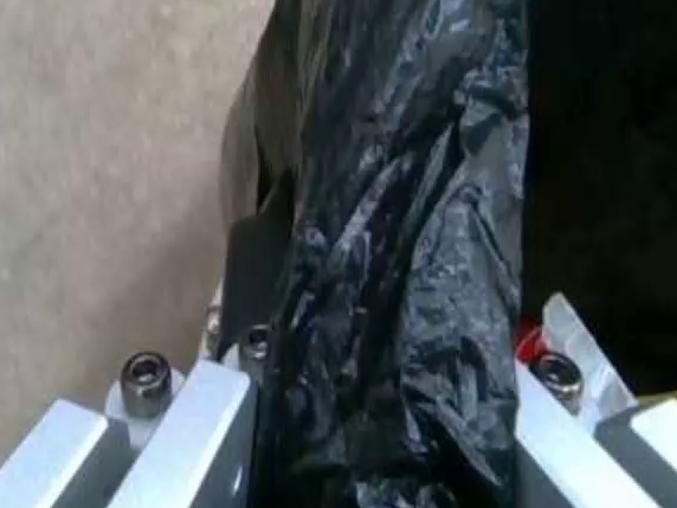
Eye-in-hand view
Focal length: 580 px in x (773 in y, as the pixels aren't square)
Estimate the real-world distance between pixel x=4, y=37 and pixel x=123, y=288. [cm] around 16cm
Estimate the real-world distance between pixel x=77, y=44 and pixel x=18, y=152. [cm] around 8cm
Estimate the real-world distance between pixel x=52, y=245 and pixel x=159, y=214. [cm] around 7cm
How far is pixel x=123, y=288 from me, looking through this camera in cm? around 37cm
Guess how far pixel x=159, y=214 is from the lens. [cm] around 40cm
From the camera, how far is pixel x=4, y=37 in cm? around 37cm
